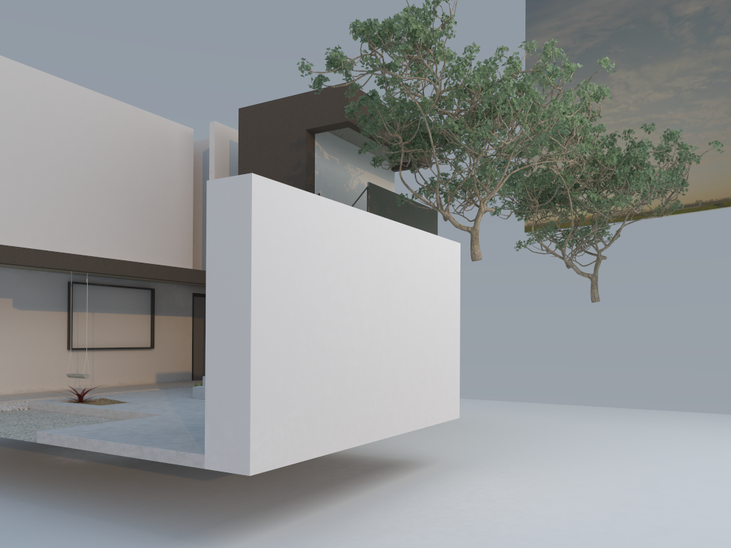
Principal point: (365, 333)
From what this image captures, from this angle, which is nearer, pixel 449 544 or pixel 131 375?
pixel 449 544

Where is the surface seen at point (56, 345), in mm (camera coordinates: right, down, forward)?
(-5705, 225, 11645)

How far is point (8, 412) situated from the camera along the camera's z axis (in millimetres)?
8842

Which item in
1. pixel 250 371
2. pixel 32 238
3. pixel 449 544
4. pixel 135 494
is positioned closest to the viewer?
pixel 250 371

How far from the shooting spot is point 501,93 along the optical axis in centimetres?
830

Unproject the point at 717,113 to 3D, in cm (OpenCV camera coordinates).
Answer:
(1018, -639, 1826)

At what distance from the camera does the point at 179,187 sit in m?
14.2

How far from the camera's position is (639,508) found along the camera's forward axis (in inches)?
252

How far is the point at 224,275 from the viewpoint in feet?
16.6

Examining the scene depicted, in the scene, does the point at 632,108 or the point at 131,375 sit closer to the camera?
the point at 131,375

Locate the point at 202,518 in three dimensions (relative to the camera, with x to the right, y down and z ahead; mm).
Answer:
(-1543, 1749, 5962)

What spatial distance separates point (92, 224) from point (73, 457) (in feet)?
17.4

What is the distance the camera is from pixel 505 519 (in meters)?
6.00

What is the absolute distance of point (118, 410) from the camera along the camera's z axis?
819 cm

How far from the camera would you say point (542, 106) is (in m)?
9.84

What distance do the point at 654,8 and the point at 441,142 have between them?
1333cm

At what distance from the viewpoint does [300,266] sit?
5.45 meters

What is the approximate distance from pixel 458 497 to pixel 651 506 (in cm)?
196

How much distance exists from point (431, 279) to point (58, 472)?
525 cm

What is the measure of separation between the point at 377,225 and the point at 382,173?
8.71 metres

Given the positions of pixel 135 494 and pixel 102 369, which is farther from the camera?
pixel 102 369

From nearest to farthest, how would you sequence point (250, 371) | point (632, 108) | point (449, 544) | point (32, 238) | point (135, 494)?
1. point (250, 371)
2. point (449, 544)
3. point (135, 494)
4. point (32, 238)
5. point (632, 108)

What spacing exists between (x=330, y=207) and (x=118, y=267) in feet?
19.7
